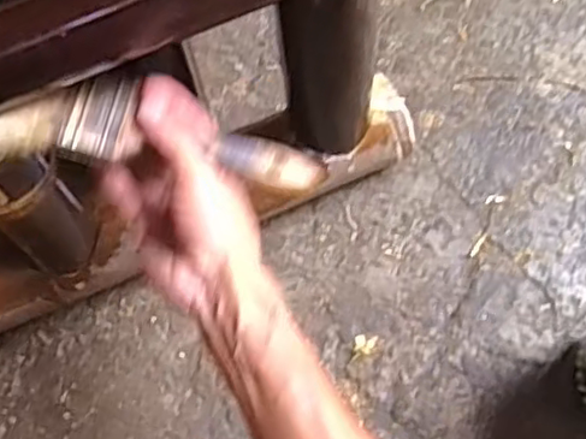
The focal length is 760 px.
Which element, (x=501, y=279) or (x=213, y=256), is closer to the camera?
(x=213, y=256)

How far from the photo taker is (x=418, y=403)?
1.970 feet

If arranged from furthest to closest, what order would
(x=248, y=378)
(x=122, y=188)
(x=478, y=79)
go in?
(x=478, y=79) → (x=122, y=188) → (x=248, y=378)

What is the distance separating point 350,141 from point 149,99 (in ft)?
0.661

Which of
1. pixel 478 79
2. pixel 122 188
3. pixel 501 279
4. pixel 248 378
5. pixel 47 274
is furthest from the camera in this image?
pixel 478 79

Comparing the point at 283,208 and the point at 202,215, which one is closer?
the point at 202,215

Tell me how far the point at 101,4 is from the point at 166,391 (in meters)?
0.329

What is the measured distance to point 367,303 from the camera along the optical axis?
632mm

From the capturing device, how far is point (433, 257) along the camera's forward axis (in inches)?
25.23

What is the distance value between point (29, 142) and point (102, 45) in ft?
0.229

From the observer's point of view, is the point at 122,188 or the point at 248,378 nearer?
the point at 248,378

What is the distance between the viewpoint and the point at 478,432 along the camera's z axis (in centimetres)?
58.6

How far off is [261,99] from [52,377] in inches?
12.26

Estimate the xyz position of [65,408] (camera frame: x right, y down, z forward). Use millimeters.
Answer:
(-186, 155, 622)

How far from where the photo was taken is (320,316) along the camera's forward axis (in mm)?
635

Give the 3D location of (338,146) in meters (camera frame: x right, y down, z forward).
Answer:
(0.037, -0.059, 0.605)

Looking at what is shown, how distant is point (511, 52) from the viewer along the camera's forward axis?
71.8cm

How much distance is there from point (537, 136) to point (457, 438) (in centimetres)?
27.8

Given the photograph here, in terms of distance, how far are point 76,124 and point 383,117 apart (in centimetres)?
25.9

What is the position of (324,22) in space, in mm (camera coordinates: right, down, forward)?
(20, -125, 479)

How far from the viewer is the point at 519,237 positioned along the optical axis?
643 mm

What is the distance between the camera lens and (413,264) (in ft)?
2.103

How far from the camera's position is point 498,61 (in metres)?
0.714
